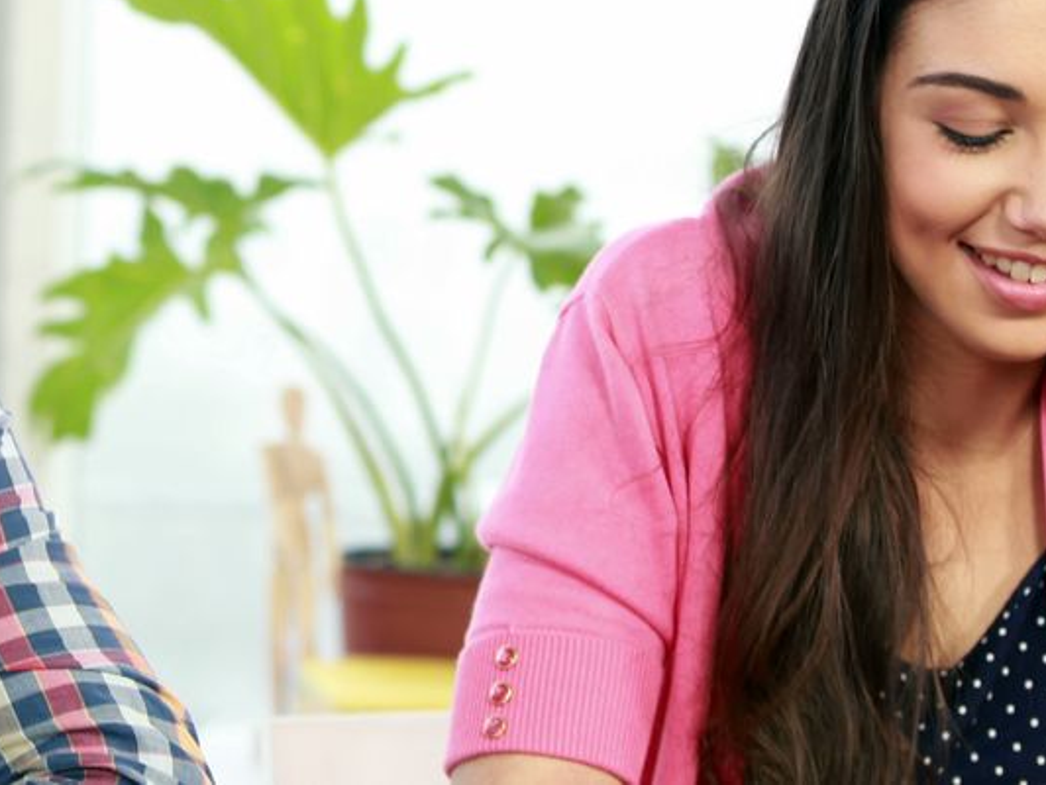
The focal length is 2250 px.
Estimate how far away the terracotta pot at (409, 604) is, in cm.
293.9
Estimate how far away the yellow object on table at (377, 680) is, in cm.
283.8
